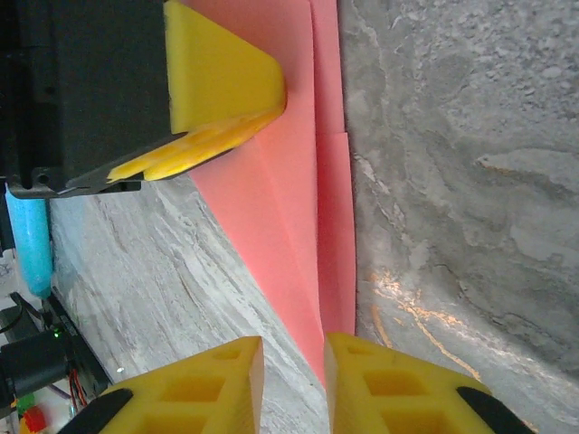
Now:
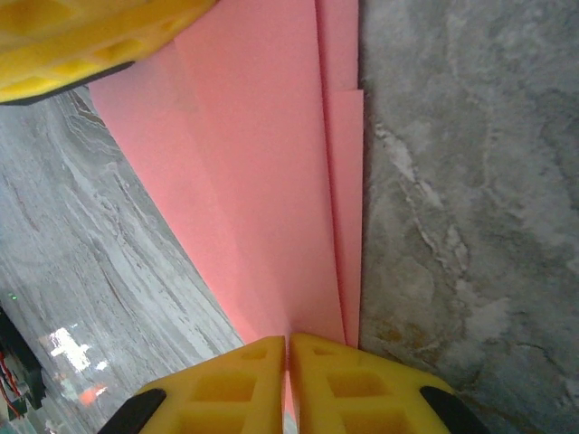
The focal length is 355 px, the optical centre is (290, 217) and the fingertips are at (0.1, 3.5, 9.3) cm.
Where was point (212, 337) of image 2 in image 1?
[260, 309]
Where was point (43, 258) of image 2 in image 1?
[128, 274]
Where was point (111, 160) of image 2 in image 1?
[195, 190]
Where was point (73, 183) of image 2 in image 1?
[163, 210]
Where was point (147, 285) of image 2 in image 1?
[214, 278]
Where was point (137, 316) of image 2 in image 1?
[204, 306]
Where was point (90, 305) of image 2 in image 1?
[165, 306]
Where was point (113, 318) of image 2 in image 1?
[183, 313]
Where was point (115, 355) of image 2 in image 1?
[181, 346]
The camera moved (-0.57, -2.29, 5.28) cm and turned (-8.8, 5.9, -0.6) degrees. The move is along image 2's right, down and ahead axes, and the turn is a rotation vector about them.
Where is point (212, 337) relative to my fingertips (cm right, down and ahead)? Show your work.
Same point in image 1: (260, 309)
Lens distortion: small
Corrected for the turn = (260, 309) rotated by (8.8, -5.9, 0.6) degrees = (223, 253)
Parallax in y = 253 - 337 = -84 px
Pixels from centre = 253 - 217 = 36 px
Depth = (focal length · move down - pixels from centre · move ahead) / parallax = (355 · (-2.29) - 36 · 5.28) / (-84) = (-812.95 - 190.08) / (-84) = -1003.03 / (-84) = 11.9 cm
Right of the camera = (x - centre x) · depth / focal length = (212 - 290) · 11.9 / 355 = -2.6 cm
Down from the camera = (y - centre y) · depth / focal length = (337 - 217) · 11.9 / 355 = 4.0 cm
From the fingertips = (right, down, depth) - fingertips = (-2.6, 4.0, 11.9) - (0.1, 3.5, 9.3) = (-2.7, 0.5, 2.6) cm
Between the fingers? no
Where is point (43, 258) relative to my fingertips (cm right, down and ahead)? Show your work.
Same point in image 1: (128, 274)
Lens distortion: small
Corrected for the turn = (128, 274) rotated by (8.8, -5.9, 0.6) degrees = (84, 219)
Parallax in x = 84 - 43 = 41 px
Pixels from centre = 84 - 290 = -206 px
Depth = (focal length · move right - pixels from centre · move ahead) / parallax = (355 · (-0.57) - (-206) · 5.28) / 41 = (-202.35 - (-1087.68)) / 41 = 885.33 / 41 = 21.6 cm
Right of the camera ≈ -15.2 cm
Down from the camera ≈ 2.5 cm
From the fingertips = (right, down, depth) - fingertips = (-15.2, 2.5, 21.6) - (0.1, 3.5, 9.3) = (-15.3, -1.0, 12.3) cm
Between the fingers? no
